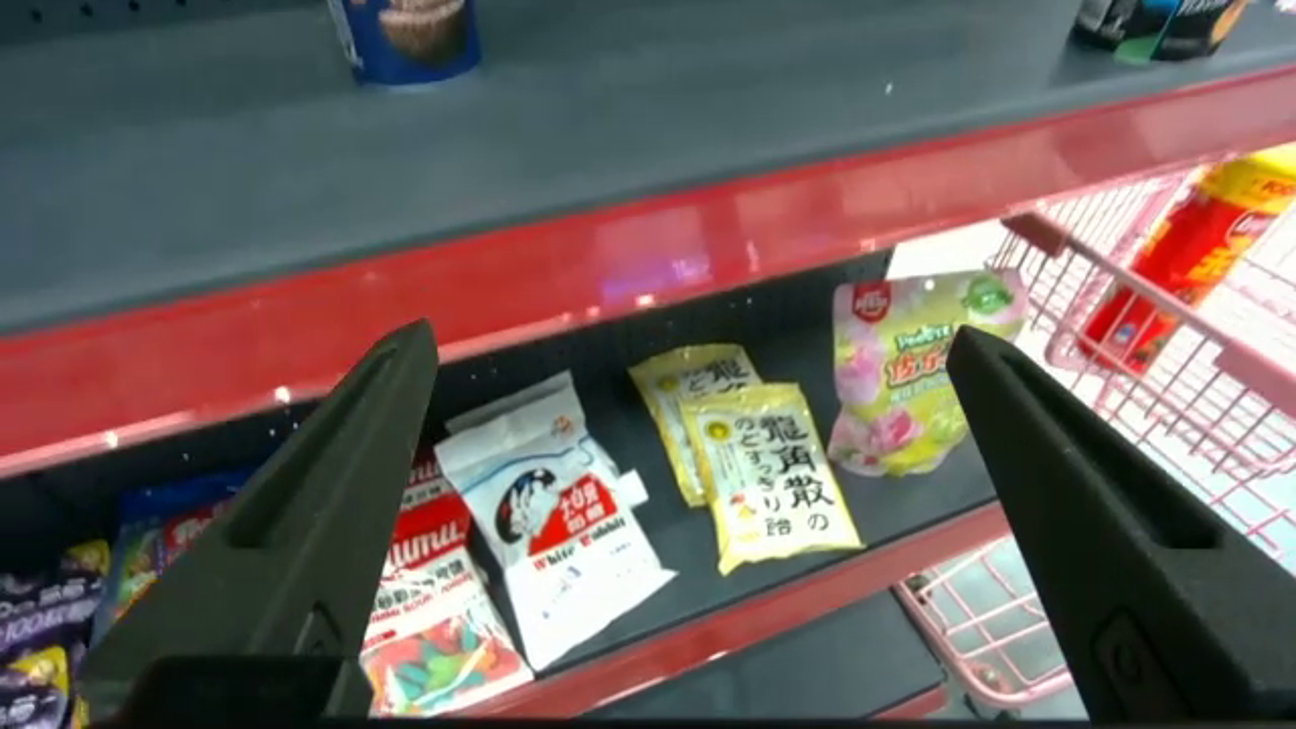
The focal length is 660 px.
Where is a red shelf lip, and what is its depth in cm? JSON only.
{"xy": [124, 377], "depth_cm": 21.1}
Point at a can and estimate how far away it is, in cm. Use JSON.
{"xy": [412, 47], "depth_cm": 30.8}
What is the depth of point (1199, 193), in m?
0.52
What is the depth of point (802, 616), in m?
0.60
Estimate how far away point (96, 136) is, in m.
0.30
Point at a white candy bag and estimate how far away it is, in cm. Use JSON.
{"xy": [523, 464], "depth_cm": 60.3}
